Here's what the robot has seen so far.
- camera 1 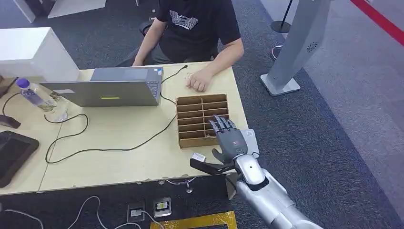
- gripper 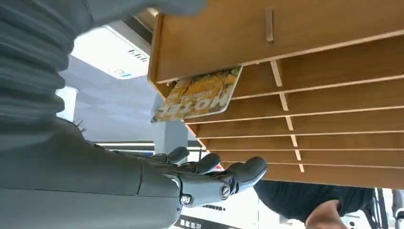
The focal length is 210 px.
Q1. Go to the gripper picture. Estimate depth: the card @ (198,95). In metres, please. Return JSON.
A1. {"answer_m": 0.131}

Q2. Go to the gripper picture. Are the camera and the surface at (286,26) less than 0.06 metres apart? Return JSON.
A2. {"answer": false}

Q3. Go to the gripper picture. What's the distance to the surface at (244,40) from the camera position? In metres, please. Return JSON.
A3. {"answer_m": 0.133}

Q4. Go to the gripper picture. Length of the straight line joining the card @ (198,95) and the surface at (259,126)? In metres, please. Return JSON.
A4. {"answer_m": 0.084}

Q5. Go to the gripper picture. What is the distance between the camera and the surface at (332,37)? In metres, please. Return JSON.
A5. {"answer_m": 0.106}

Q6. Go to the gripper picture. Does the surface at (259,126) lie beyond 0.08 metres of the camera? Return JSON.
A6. {"answer": true}

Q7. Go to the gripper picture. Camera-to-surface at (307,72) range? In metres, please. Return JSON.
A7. {"answer_m": 0.134}

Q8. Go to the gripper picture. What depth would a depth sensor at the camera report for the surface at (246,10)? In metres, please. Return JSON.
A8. {"answer_m": 0.136}

